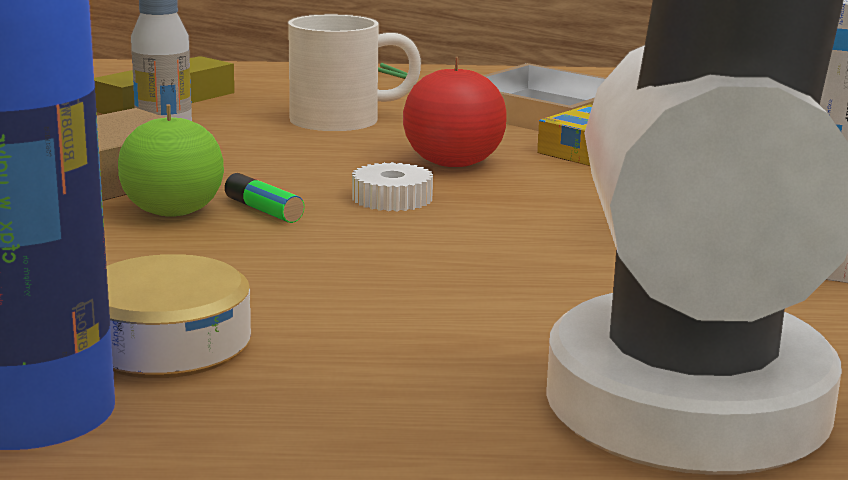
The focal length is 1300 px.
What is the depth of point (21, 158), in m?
0.519
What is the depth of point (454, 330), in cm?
68.9
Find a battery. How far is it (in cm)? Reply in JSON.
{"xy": [264, 197], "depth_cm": 84.8}
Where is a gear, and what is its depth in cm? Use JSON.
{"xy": [392, 186], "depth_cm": 86.7}
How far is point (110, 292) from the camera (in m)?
0.637
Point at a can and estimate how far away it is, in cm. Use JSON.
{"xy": [176, 315], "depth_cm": 61.7}
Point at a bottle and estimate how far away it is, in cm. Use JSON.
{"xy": [161, 60], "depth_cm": 101.9}
